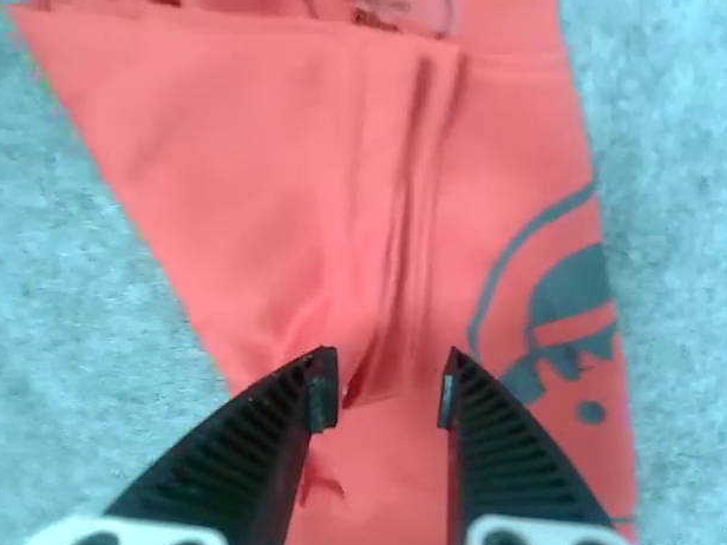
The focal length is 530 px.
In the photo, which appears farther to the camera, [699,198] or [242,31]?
[699,198]

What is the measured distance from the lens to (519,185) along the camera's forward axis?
0.15m

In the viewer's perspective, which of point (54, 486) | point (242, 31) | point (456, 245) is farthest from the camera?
point (54, 486)

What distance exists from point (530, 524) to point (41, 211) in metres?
0.15

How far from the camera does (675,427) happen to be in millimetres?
201

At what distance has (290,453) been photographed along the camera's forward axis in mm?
102

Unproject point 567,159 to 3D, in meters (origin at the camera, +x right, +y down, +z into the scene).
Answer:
(0.060, -0.033, 0.156)

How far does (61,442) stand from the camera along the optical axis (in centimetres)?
18.5

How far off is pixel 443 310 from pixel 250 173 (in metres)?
0.07

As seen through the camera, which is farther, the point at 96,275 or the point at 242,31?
the point at 96,275

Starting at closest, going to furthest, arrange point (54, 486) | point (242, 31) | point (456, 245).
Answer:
point (242, 31) → point (456, 245) → point (54, 486)

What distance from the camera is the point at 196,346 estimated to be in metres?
0.17

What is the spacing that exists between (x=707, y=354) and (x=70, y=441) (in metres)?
0.23

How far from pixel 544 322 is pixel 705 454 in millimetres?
105

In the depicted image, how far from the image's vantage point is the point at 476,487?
86mm

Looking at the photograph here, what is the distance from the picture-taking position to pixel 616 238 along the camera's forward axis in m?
0.17

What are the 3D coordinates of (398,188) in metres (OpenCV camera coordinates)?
(0.010, -0.023, 0.146)

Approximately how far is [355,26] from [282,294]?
2.95 inches

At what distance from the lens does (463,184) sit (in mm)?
150

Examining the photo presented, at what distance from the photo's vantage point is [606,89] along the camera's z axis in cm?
15.5

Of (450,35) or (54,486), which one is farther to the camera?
(54,486)

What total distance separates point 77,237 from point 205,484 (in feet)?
0.34

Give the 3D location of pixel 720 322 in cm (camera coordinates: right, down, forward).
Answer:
(12.6, 1.8, 18.6)
